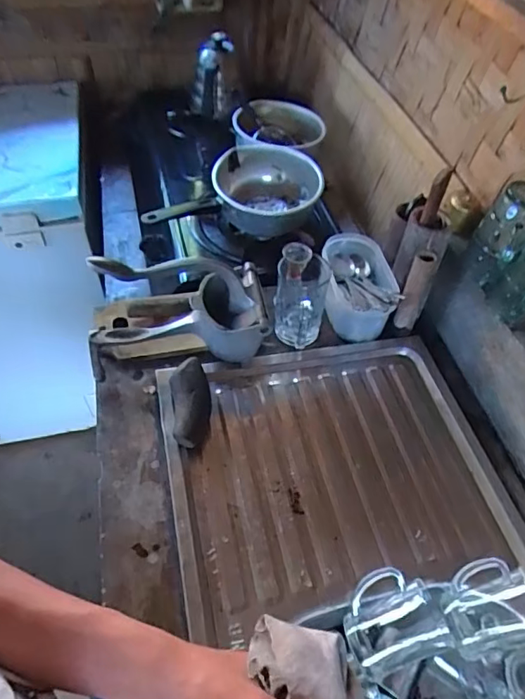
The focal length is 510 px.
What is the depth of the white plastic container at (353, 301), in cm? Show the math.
Edge pixels: (359, 233), (359, 342)
Real size: about 17.2 cm
Apparent size = 342 - 233 = 109 px
Distance from the camera = focal length * real size / apparent size = 510 * 17.2 / 109 = 80.5 cm
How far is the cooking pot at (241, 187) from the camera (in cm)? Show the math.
Edge pixels: (141, 221), (323, 174)
Real size: about 34.2 cm
Apparent size = sqrt((323 - 141)^2 + (221 - 174)^2) = 188 px
Distance from the camera = focal length * real size / apparent size = 510 * 34.2 / 188 = 92.8 cm
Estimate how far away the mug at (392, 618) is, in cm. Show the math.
Edge pixels: (381, 568), (381, 683)
Real size: about 12.2 cm
Apparent size = 683 - 568 = 115 px
Distance from the camera = focal length * real size / apparent size = 510 * 12.2 / 115 = 54.1 cm
